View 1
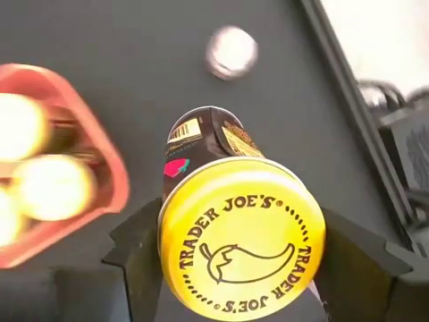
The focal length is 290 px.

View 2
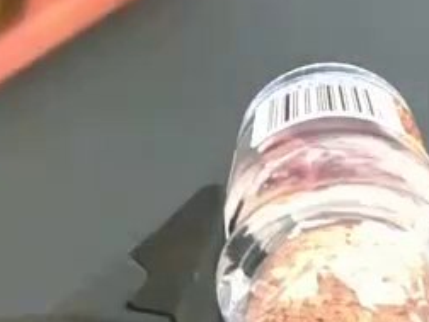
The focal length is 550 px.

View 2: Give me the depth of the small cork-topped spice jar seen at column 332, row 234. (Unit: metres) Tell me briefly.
Estimated at 0.079 meters.
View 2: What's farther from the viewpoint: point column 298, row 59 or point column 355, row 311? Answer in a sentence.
Point column 298, row 59 is more distant.
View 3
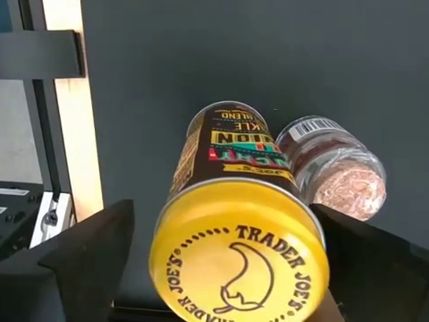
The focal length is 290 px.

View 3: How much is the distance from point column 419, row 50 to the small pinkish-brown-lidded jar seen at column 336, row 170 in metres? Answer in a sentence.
They're about 0.088 meters apart.
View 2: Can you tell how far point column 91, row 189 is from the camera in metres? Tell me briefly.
Looks like 0.274 meters.
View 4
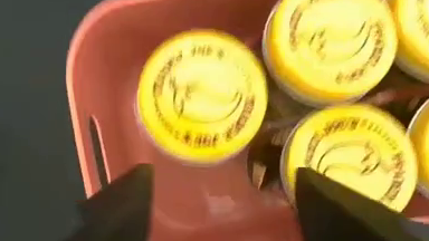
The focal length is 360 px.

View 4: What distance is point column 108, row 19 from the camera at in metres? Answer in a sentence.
It's about 0.165 meters away.
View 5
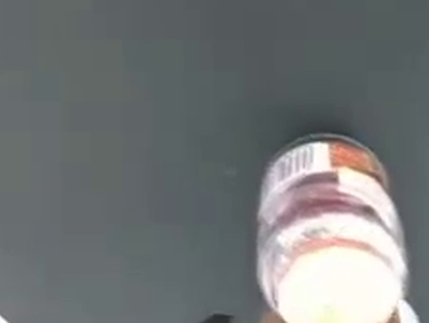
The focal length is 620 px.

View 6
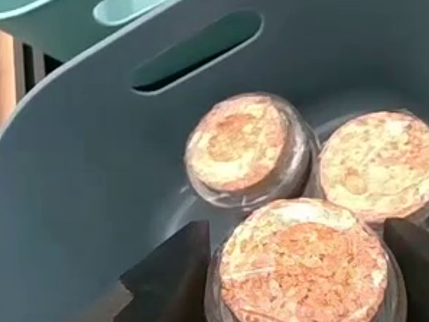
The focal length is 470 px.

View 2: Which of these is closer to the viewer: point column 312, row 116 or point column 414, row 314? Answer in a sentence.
Point column 414, row 314 is nearer the lens.
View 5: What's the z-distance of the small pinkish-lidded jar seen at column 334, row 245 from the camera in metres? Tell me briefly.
Maybe 0.150 meters.
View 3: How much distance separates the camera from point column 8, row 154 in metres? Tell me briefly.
1.051 meters.
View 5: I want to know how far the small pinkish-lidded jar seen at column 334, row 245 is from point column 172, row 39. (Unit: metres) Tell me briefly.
Approximately 0.080 meters.
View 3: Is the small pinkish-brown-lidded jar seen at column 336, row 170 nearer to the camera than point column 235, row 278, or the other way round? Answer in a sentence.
Point column 235, row 278 is closer to the camera.
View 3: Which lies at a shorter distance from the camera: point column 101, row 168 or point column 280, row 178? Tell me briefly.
point column 280, row 178
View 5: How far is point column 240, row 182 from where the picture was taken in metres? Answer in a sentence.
It's 0.207 meters away.
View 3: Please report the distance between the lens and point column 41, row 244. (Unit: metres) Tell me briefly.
About 0.066 meters from the camera.
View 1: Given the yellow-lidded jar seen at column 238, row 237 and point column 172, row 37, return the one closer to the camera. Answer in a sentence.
That's the yellow-lidded jar seen at column 238, row 237.
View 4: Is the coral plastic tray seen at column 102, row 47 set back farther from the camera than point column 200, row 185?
no
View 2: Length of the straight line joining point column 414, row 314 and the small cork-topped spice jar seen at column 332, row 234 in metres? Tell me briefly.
Close to 0.017 meters.
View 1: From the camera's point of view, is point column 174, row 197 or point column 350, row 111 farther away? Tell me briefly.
Probably point column 350, row 111.
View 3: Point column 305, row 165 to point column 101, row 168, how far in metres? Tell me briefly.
Best guess: 0.125 meters.
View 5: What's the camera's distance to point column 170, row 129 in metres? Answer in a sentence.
Point column 170, row 129 sits about 0.202 meters away.
